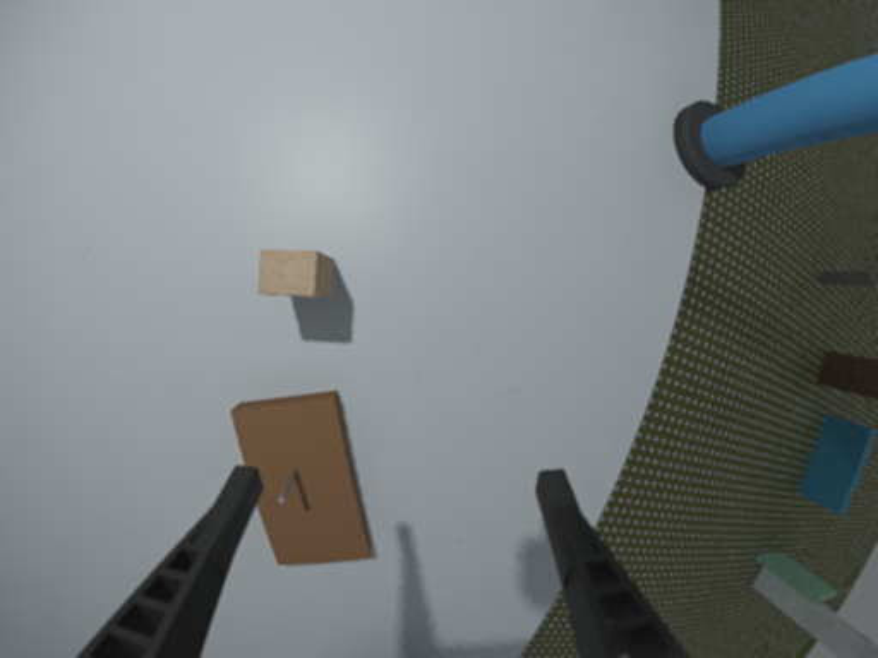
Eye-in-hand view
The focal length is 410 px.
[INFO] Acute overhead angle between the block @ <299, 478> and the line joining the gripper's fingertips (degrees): 83
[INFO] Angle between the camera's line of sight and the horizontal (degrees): 81
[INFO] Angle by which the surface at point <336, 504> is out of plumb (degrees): 90
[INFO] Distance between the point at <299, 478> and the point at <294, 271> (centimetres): 16.1
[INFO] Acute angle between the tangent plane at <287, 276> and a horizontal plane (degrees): 0
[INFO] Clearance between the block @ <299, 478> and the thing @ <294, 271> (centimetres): 7.2
